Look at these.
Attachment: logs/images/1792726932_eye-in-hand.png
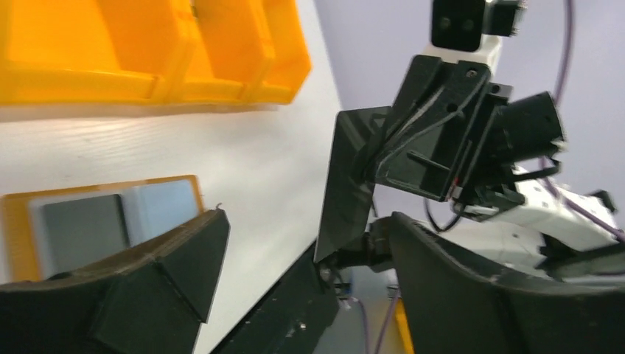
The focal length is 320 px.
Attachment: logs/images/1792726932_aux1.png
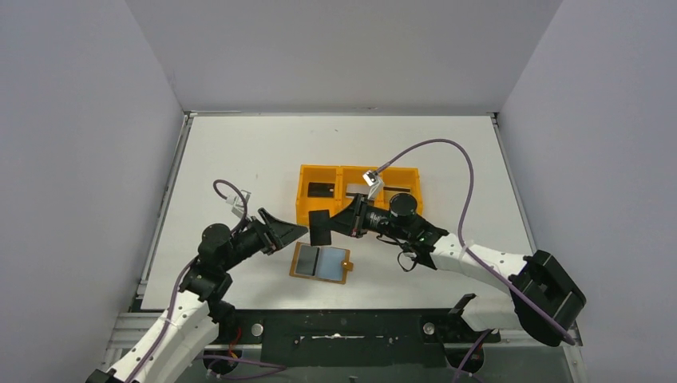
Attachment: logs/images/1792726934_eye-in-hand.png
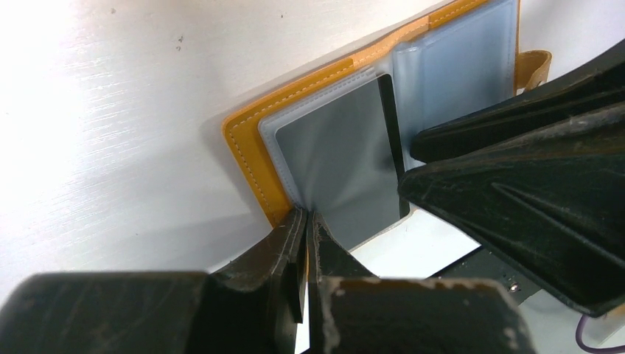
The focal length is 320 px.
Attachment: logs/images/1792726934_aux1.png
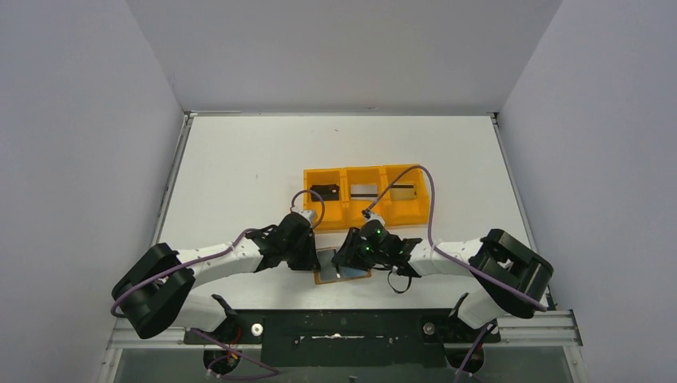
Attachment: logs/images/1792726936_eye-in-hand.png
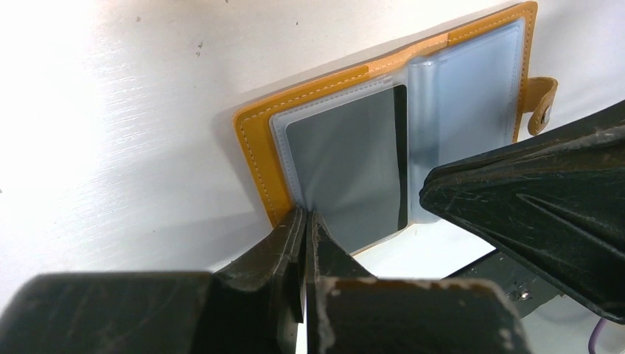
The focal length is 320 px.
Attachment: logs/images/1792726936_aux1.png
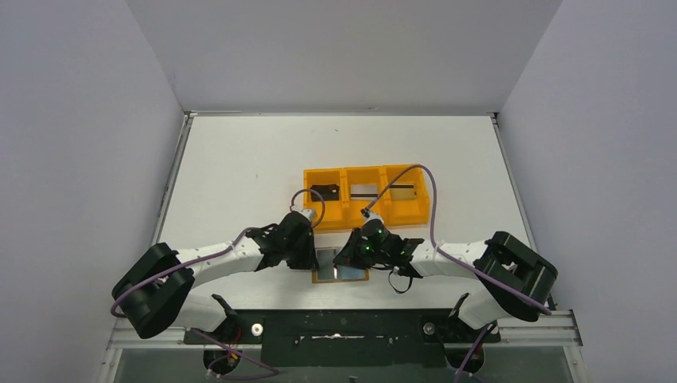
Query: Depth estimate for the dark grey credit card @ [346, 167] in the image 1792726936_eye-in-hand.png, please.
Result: The dark grey credit card @ [346, 167] in the image 1792726936_eye-in-hand.png sits 14.7 centimeters from the camera.
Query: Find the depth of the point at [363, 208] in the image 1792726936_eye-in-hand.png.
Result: The camera is separated from the point at [363, 208] in the image 1792726936_eye-in-hand.png by 16.2 centimeters.
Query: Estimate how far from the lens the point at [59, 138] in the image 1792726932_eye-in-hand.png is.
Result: Relative to the camera, the point at [59, 138] in the image 1792726932_eye-in-hand.png sits at a depth of 22.4 centimeters.
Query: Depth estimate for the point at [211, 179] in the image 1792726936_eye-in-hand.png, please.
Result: Along the camera's viewing axis, the point at [211, 179] in the image 1792726936_eye-in-hand.png is 12.9 centimeters out.
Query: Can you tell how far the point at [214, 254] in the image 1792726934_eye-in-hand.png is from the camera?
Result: The distance between the camera and the point at [214, 254] in the image 1792726934_eye-in-hand.png comes out to 14.3 centimeters.
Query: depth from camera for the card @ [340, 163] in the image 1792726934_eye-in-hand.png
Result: Along the camera's viewing axis, the card @ [340, 163] in the image 1792726934_eye-in-hand.png is 14.2 centimeters out.
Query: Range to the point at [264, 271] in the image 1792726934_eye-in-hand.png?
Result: Looking through the camera, the point at [264, 271] in the image 1792726934_eye-in-hand.png is about 7.9 centimeters away.
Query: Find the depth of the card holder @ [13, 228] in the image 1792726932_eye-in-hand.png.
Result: The camera is separated from the card holder @ [13, 228] in the image 1792726932_eye-in-hand.png by 19.2 centimeters.
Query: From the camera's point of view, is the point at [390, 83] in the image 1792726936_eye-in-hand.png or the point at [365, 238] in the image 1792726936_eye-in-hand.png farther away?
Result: Out of the point at [365, 238] in the image 1792726936_eye-in-hand.png and the point at [390, 83] in the image 1792726936_eye-in-hand.png, the one further from the camera is the point at [365, 238] in the image 1792726936_eye-in-hand.png.
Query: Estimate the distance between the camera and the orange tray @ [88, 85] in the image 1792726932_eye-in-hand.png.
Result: From where the picture was taken, the orange tray @ [88, 85] in the image 1792726932_eye-in-hand.png is about 21.1 centimeters away.
